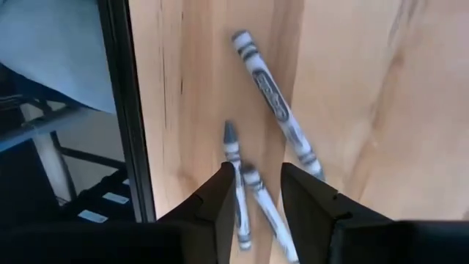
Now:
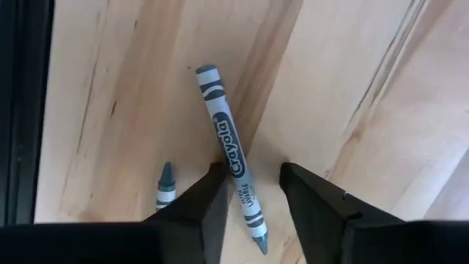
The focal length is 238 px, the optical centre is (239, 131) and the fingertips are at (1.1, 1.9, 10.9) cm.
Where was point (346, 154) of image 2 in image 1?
[391, 83]
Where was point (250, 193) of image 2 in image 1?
[298, 135]
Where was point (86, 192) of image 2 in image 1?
[177, 155]
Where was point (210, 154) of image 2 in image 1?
[261, 108]
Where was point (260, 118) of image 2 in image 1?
[295, 68]
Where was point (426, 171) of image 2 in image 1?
out of view
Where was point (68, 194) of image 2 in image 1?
[166, 159]
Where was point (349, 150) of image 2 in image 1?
[393, 79]
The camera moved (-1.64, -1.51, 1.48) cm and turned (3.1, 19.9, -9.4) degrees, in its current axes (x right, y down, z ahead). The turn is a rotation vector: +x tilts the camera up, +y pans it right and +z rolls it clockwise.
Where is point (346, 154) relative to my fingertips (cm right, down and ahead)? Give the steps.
In image 1: (391, 83)
Lens distortion: small
Corrected for the turn = (391, 83) rotated by (-3.1, -19.9, 9.4) degrees = (296, 118)
Shift in x = 296 - 346 = -50 px
Pixels from centre = 296 - 239 = 57 px
Depth = (focal length * move right - pixels from centre * move ahead) / shift = (238 * (-1.64) - 57 * 1.48) / (-50) = (-390.32 - 84.36) / (-50) = -474.68 / (-50) = 9.5 cm
Right of the camera = (x - centre x) * depth / focal length = (346 - 239) * 9.5 / 238 = 4.3 cm
Down from the camera = (y - centre y) * depth / focal length = (154 - 131) * 9.5 / 238 = 0.9 cm
From the fingertips = (right, down, depth) - fingertips = (4.3, 0.9, 9.5) - (1.1, 1.9, 10.9) = (3.2, -1.0, -1.4) cm
Between the fingers? maybe
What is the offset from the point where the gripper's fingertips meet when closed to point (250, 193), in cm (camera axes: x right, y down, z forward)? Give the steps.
In image 1: (298, 135)
Lens distortion: small
Corrected for the turn = (298, 135) rotated by (-3.1, -19.9, 9.4) degrees = (212, 150)
Shift in y = 150 - 193 = -43 px
Pixels from centre = 150 - 131 = 19 px
Depth = (focal length * move down - pixels from centre * move ahead) / shift = (238 * (-1.51) - 19 * 1.48) / (-43) = (-359.38 - 28.12) / (-43) = -387.5 / (-43) = 9.0 cm
Right of the camera = (x - centre x) * depth / focal length = (250 - 239) * 9.0 / 238 = 0.4 cm
Down from the camera = (y - centre y) * depth / focal length = (193 - 131) * 9.0 / 238 = 2.3 cm
From the fingertips = (right, down, depth) - fingertips = (0.4, 2.3, 9.0) - (1.1, 1.9, 10.9) = (-0.7, 0.4, -1.9) cm
Between the fingers? yes
